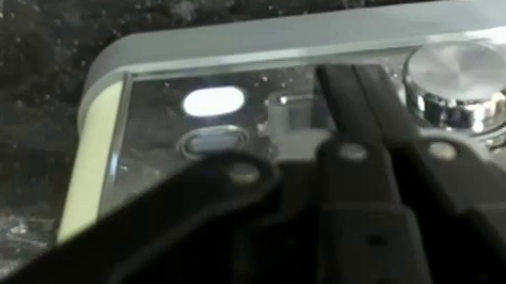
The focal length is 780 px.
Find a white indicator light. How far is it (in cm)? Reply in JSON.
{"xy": [212, 101], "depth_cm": 20.9}
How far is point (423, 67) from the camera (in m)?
0.202
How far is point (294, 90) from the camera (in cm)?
20.9
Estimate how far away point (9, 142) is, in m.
0.274
